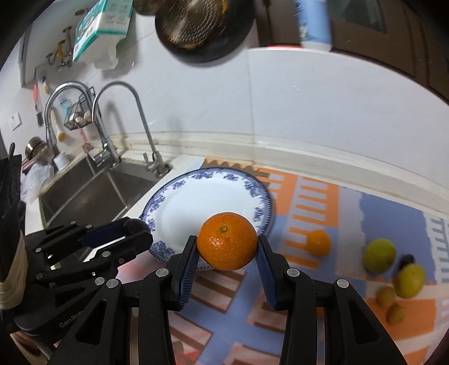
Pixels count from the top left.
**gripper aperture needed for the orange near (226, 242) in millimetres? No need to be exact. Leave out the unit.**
40

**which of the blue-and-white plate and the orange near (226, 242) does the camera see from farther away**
blue-and-white plate

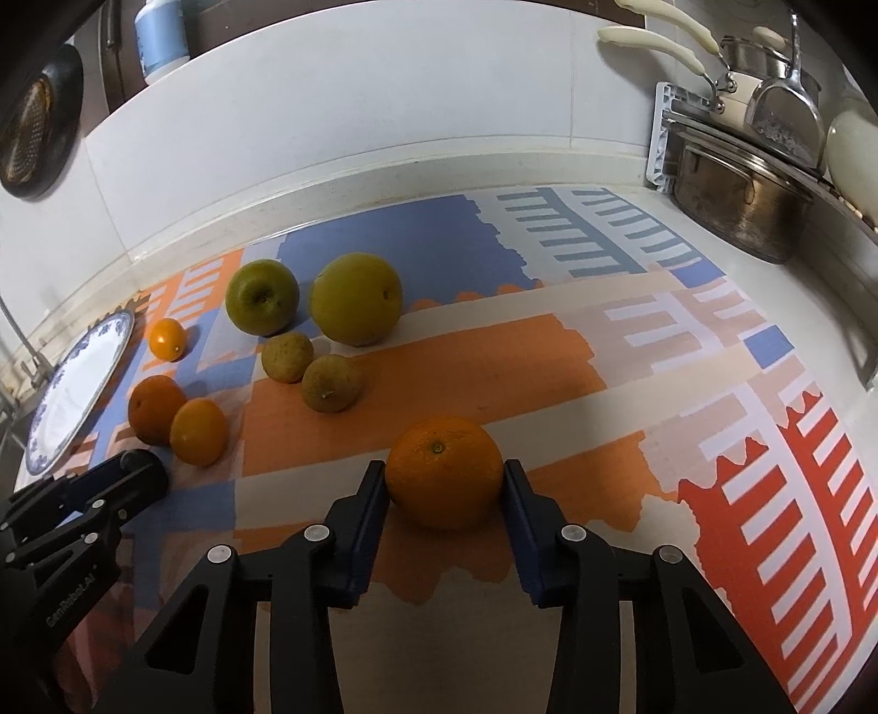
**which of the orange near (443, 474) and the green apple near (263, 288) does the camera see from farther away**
green apple

